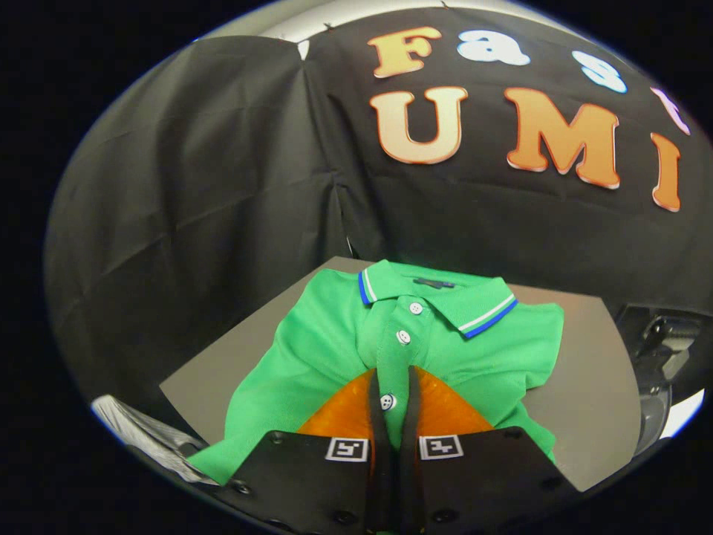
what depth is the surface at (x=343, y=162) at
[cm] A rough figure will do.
approximately 92 cm
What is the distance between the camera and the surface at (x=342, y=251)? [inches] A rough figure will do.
approximately 44 in
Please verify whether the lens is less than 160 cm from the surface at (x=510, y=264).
yes
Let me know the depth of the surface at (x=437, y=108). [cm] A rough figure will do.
approximately 60 cm
